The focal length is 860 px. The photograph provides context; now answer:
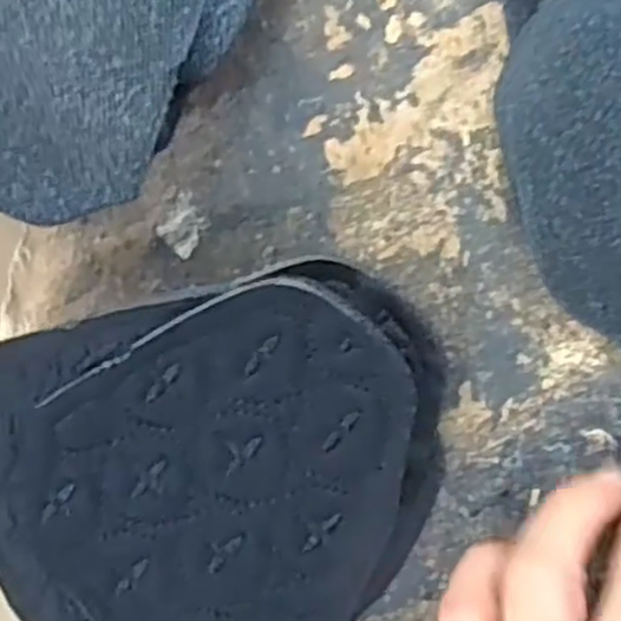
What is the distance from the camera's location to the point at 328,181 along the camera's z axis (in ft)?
0.840

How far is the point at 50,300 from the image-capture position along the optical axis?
272mm

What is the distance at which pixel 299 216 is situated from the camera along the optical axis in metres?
0.258

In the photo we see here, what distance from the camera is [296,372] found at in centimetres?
22.7

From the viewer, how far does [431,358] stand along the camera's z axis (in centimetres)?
24.2

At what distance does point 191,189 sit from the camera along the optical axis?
0.863 feet

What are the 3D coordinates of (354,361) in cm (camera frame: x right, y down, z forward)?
(1.2, 1.3, 22.7)

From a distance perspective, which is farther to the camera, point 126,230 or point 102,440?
point 126,230

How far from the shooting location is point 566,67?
23.2 cm

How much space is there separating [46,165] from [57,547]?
0.105 m

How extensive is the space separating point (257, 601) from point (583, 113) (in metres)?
0.159

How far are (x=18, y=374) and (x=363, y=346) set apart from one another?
3.84 inches

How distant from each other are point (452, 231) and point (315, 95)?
5.8 centimetres

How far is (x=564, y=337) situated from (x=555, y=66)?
0.078 m

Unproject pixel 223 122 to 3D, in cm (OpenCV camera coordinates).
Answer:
(-2.6, -5.8, 26.0)

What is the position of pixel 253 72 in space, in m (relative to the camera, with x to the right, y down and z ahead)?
(-0.017, -0.072, 0.257)

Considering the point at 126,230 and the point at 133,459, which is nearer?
the point at 133,459

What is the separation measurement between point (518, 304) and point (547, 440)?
0.041 meters

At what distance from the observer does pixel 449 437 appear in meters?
0.256

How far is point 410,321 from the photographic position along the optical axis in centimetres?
24.1
